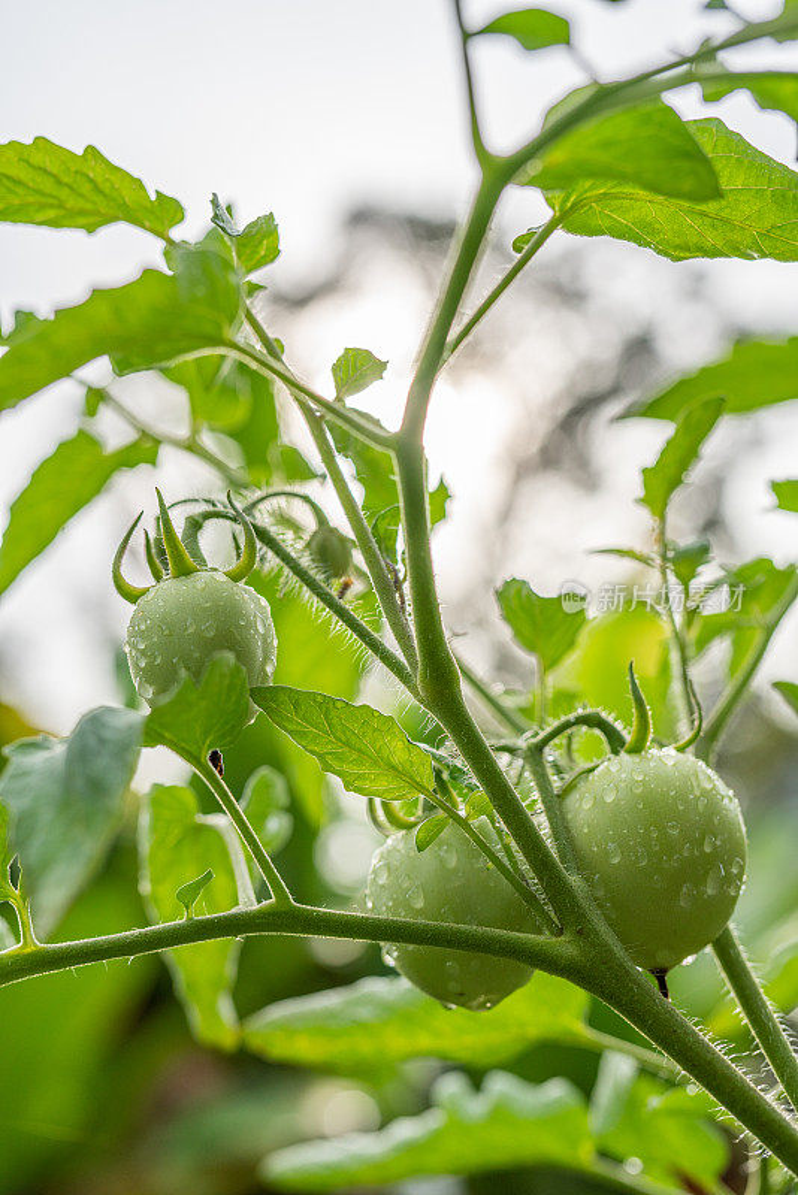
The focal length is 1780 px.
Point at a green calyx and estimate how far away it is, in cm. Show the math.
Location: (178, 553)
Edges: (112, 565), (254, 538)
Span in the image = √((254 − 112)² + (565 − 538)²) = 145 px
True span ≈ 3.2 cm
Depth = focal length × true span / span in the image = 1780 × 3.2 / 145 = 39.3 cm
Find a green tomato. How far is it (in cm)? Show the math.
Location: (659, 852)
Edges: (632, 756), (686, 956)
Span in the image = √((686 − 632)² + (956 − 756)²) = 207 px
True span ≈ 4.4 cm
Depth = focal length × true span / span in the image = 1780 × 4.4 / 207 = 37.8 cm
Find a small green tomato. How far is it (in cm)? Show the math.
Location: (195, 614)
Edges: (159, 492), (248, 683)
Span in the image = √((248 − 159)² + (683 − 492)²) = 211 px
True span ≈ 4.5 cm
Depth = focal length × true span / span in the image = 1780 × 4.5 / 211 = 38.0 cm
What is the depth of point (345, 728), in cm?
36.6
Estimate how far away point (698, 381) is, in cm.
41.5
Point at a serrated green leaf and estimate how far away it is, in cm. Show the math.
Location: (411, 1025)
Edges: (244, 1034), (585, 1016)
Span in the image = √((585 − 244)² + (1034 − 1016)²) = 341 px
True span ≈ 10.1 cm
Depth = focal length × true span / span in the image = 1780 × 10.1 / 341 = 52.7 cm
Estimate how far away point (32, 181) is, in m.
0.380
